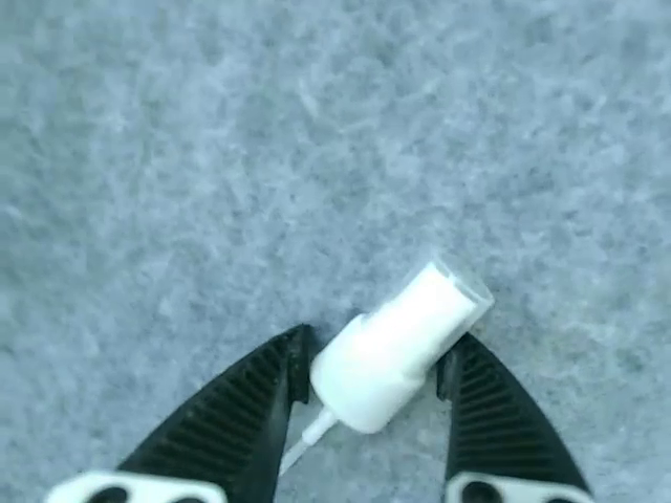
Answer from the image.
Q1. Measure the point at (x=514, y=413) to the counter at (x=209, y=157), straight line. Answer in cm.
A1. 8.3

Q2. how far away is the counter at (x=209, y=157) from the camera in this shot
Answer in cm.
A2. 10.4

Q3. Please tell me the depth of the point at (x=644, y=387) as seen from the camera. Answer in cm.
A3. 12.1

Q4. How far does the camera sit from the point at (x=207, y=96)? Answer in cm.
A4. 9.9

Q5. please estimate depth for the point at (x=113, y=177)
Answer in cm.
A5. 10.7

Q6. How far is the point at (x=267, y=307) from where the picture was taken? Answer in cm.
A6. 11.8

